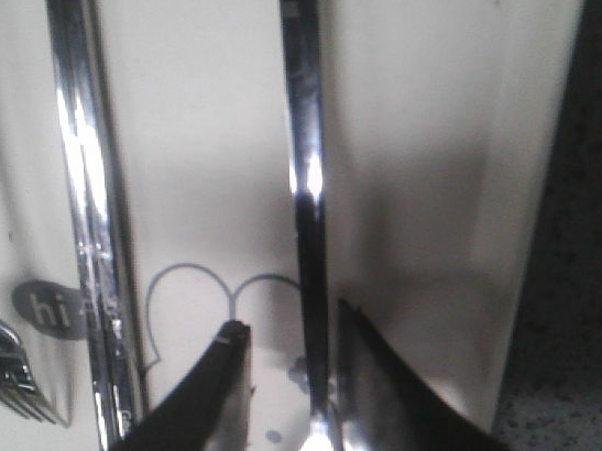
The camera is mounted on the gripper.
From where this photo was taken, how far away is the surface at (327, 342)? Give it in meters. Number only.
0.130
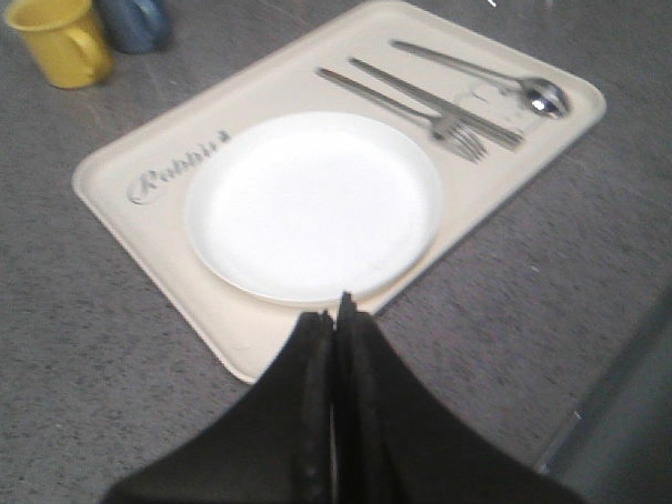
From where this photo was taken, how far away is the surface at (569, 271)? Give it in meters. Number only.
0.357
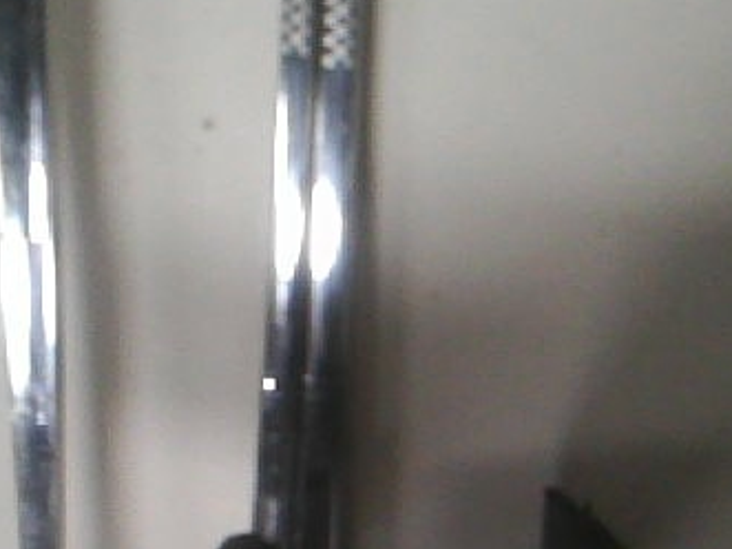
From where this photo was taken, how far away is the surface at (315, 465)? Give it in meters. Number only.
0.129
